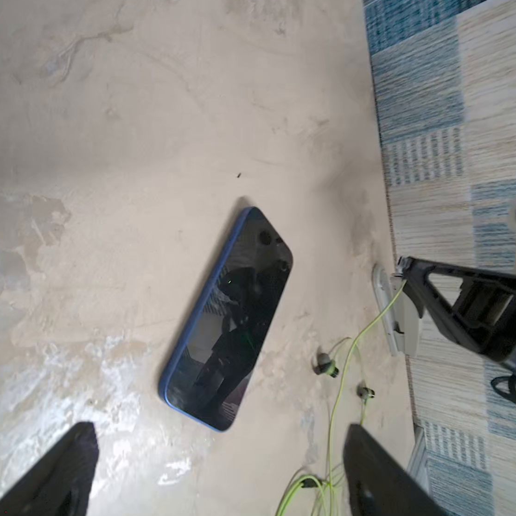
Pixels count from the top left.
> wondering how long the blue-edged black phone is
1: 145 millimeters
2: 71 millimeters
1
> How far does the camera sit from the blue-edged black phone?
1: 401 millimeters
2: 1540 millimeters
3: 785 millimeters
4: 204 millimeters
4
